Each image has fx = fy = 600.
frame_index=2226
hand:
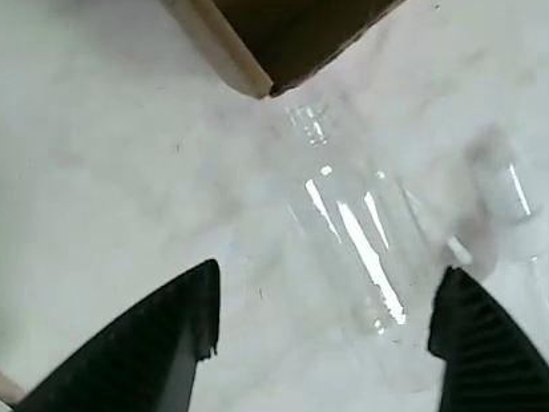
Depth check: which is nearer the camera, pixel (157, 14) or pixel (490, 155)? Should be pixel (157, 14).
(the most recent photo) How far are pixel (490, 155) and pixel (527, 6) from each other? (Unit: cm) I get 5.9 cm.
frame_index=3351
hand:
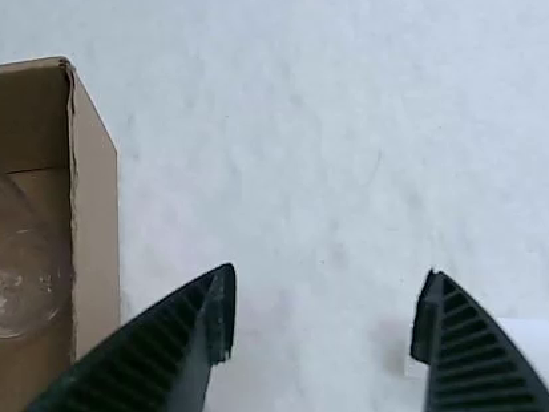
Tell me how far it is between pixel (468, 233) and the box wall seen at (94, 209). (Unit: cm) I'd say 12.6 cm.
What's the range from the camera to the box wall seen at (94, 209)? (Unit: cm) Estimated at 18.6 cm.
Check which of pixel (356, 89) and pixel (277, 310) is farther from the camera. pixel (356, 89)
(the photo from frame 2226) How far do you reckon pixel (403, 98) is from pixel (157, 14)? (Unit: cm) About 9.6 cm, straight-line.
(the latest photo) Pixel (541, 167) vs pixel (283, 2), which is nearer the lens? It's pixel (541, 167).
